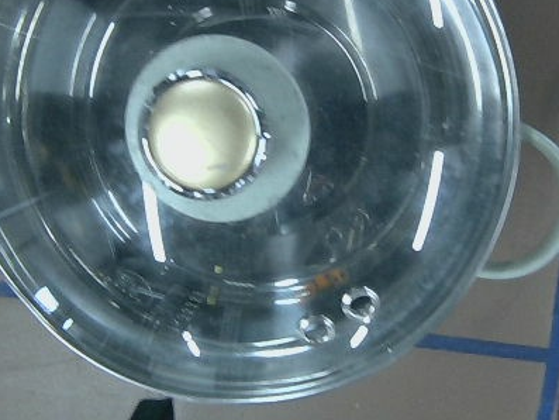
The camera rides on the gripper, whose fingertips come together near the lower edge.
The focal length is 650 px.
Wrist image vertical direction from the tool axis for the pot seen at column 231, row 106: up
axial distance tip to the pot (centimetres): 6.5
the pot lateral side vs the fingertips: left
